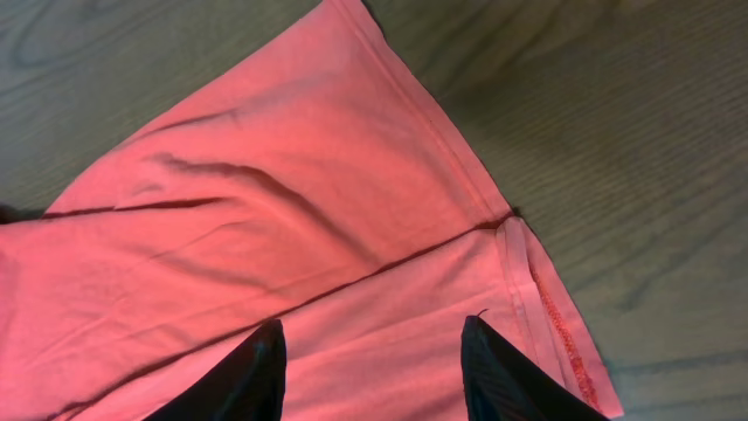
Do you know how far the fingertips are from the red cloth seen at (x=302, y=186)?
Options: 8.7 in | 5.5 in | 13.8 in

8.7 in

